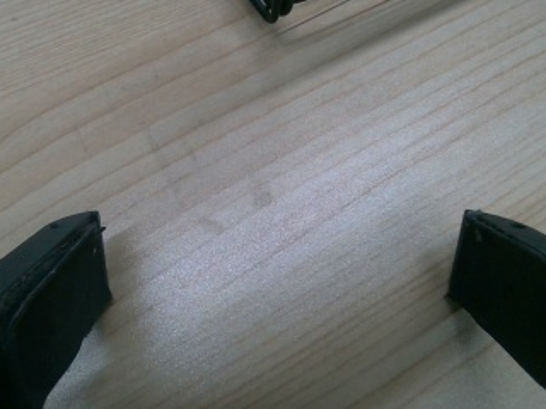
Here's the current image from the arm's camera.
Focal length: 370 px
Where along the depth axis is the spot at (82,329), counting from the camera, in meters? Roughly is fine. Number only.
0.07
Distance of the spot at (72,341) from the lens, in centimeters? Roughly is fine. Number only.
7
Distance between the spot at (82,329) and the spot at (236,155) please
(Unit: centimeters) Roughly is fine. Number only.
6
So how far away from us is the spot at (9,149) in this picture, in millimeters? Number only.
107
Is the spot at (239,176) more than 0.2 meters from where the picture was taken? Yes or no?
no
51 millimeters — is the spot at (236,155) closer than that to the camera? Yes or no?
no
